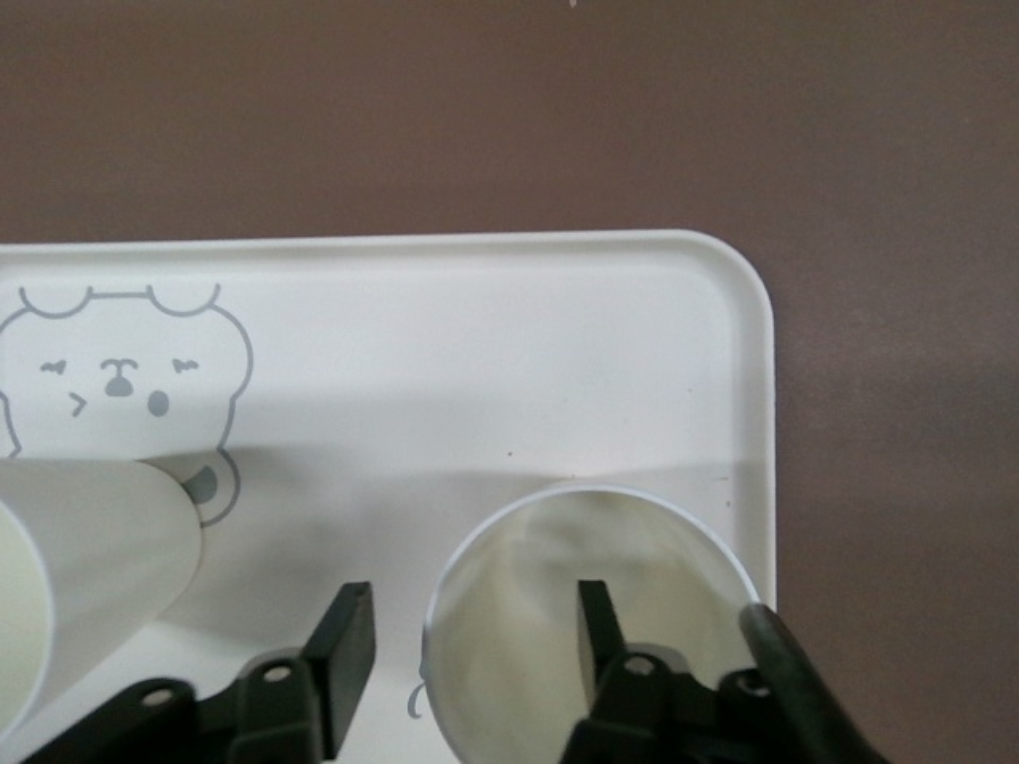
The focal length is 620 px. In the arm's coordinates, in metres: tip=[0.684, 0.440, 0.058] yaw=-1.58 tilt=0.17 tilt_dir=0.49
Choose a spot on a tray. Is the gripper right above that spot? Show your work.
Tray: at (347, 397)
Spot straight below the gripper: (483, 583)
Offset right in the image: about -0.054 m
Offset up in the image: about 0.058 m
Image right, in the arm's axes = (cos(yaw), sin(yaw)) = (cos(-1.58), sin(-1.58)) = (-0.009, -1.000)
Image up, in the arm's axes = (-sin(yaw), cos(yaw)) = (1.000, -0.009)
Move = offset right * image right + offset up * image up = -0.054 * (-0.009, -1.000) + 0.058 * (1.000, -0.009) = (0.058, 0.053) m
Target = tip + move = (0.684, 0.440) + (0.058, 0.053) = (0.742, 0.493) m
Distance to move = sqrt(0.058^2 + 0.053^2) = 0.079 m
Lined up (within 0.02 m)? 0.079 >= 0.02, so no
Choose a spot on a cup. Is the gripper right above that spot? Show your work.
Cup: at (503, 683)
Spot straight below the gripper: (483, 583)
Offset right in the image: about 0.007 m
Offset up in the image: about -0.025 m
Image right, in the arm's axes = (cos(yaw), sin(yaw)) = (cos(-1.58), sin(-1.58)) = (-0.009, -1.000)
Image up, in the arm's axes = (-sin(yaw), cos(yaw)) = (1.000, -0.009)
Move = offset right * image right + offset up * image up = 0.007 * (-0.009, -1.000) + (-0.025) * (1.000, -0.009) = (-0.025, -0.007) m
Target = tip + move = (0.684, 0.440) + (-0.025, -0.007) = (0.659, 0.433) m
Distance to move = sqrt((-0.025)^2 + (-0.007)^2) = 0.026 m
Lined up (within 0.02 m)? 0.026 >= 0.02, so no
